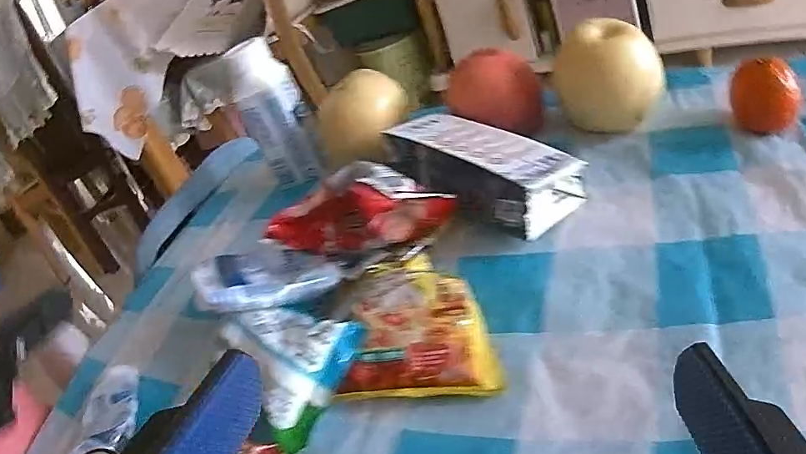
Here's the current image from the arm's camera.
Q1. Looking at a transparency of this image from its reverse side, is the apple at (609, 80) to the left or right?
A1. Left

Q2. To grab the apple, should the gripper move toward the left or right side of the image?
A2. Right

